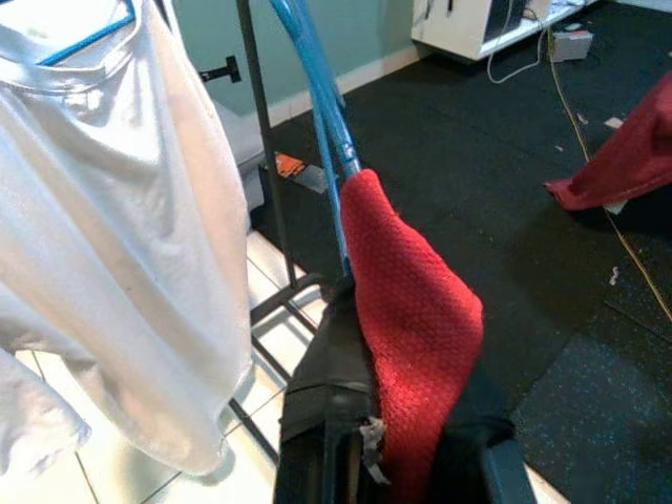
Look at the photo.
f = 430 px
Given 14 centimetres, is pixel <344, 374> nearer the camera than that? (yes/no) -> yes
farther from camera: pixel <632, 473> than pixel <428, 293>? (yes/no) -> yes
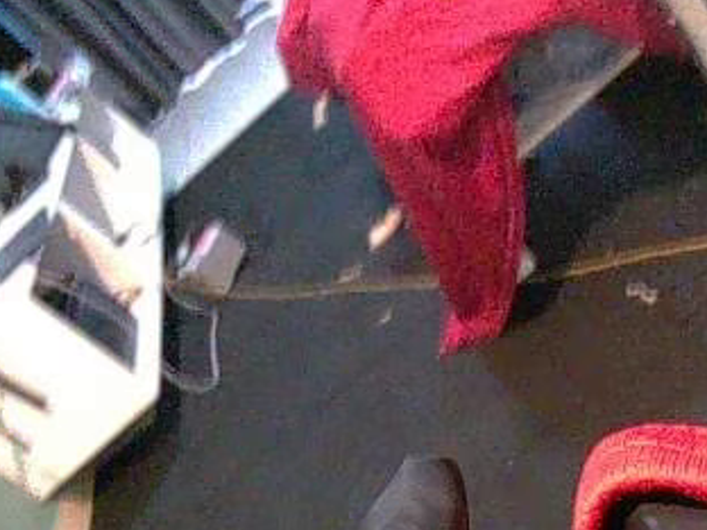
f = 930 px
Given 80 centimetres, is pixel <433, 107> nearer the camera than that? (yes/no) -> no
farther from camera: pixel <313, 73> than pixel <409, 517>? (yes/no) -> yes
